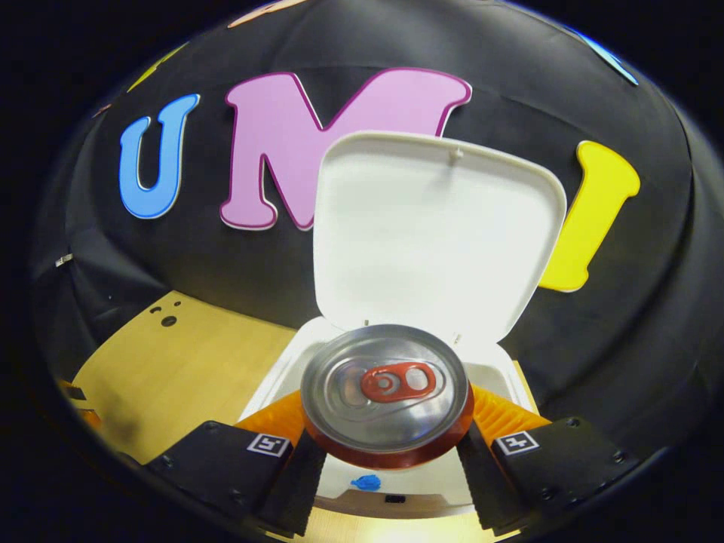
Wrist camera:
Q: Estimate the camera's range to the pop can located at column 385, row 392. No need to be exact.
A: Close to 0.08 m.
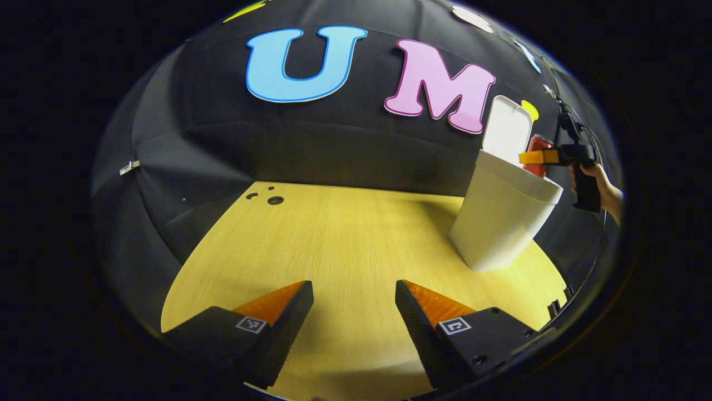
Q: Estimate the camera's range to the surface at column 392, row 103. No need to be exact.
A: Close to 0.41 m.
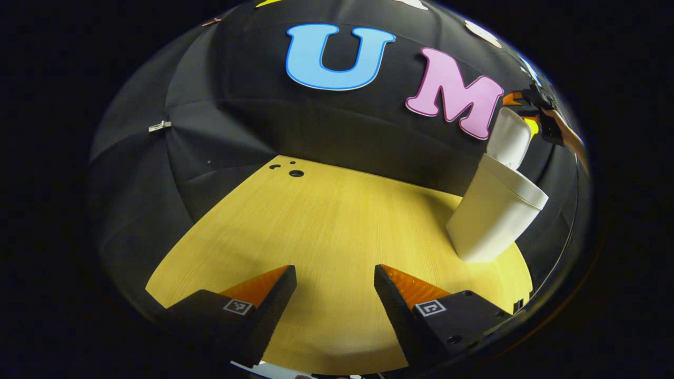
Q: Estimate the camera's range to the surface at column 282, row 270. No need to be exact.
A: Close to 0.13 m.
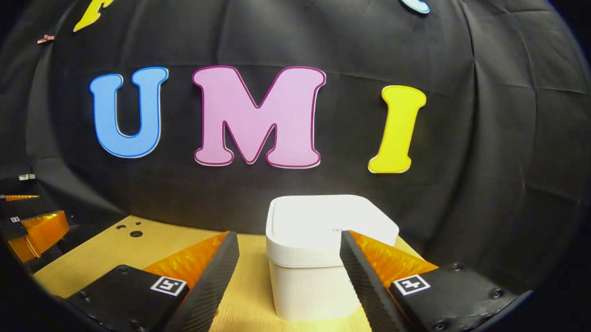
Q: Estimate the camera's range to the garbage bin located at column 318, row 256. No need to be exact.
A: Close to 0.26 m.
